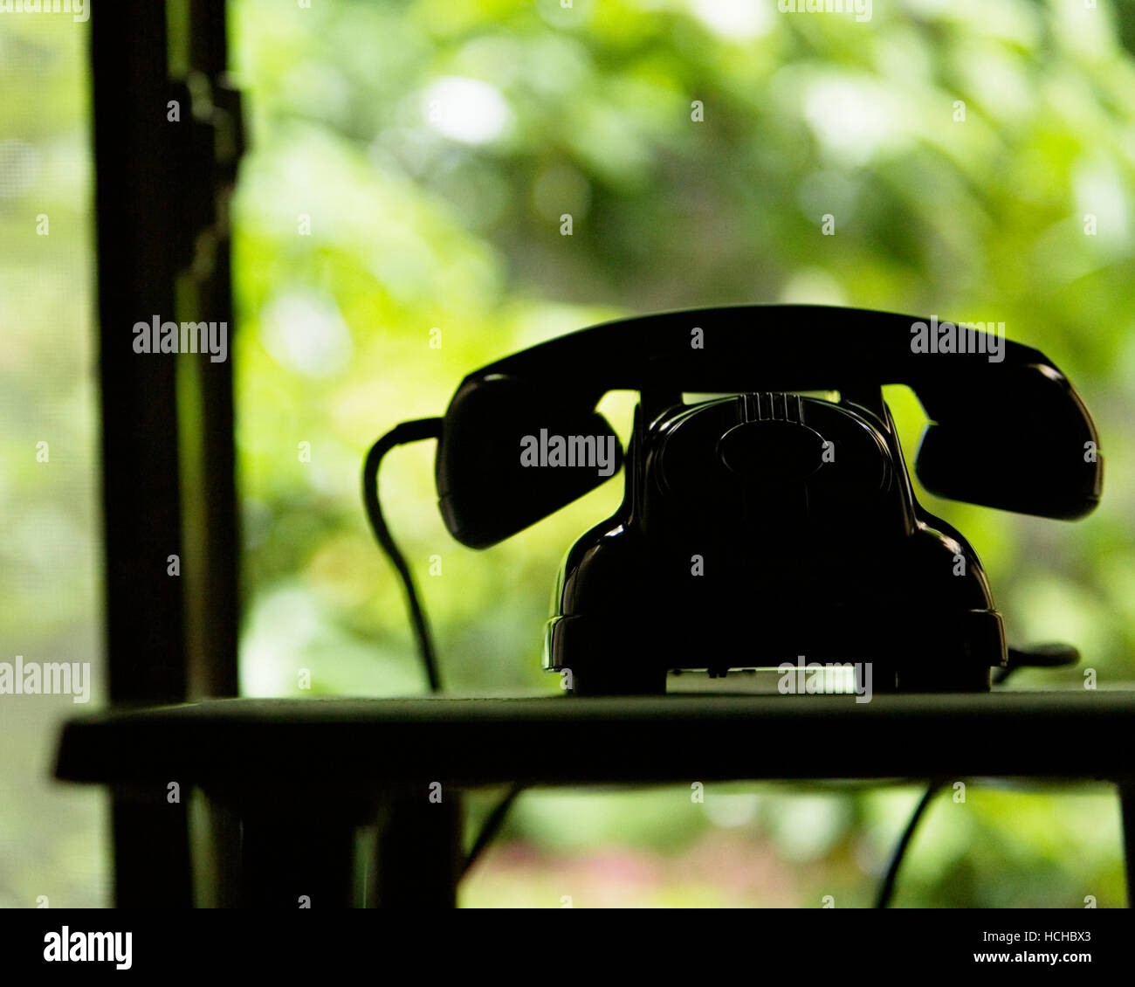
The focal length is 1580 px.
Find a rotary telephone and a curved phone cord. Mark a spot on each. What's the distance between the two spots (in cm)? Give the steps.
Rotary telephone: at (766, 487), depth ≈ 49.2 cm
Curved phone cord: at (413, 602), depth ≈ 62.4 cm
Gap across the image ≈ 13.0 cm
Depth gap = 62.4 - 49.2 = 13.2 cm
Straight-line distance = √(gap across the image² + depth gap²) = √(13.0² + 13.2²) = 18.5 cm
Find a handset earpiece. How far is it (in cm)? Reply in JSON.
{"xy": [1013, 442], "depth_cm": 52.7}
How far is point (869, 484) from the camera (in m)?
0.502
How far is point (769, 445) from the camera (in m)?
0.502
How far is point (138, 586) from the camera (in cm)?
65.1
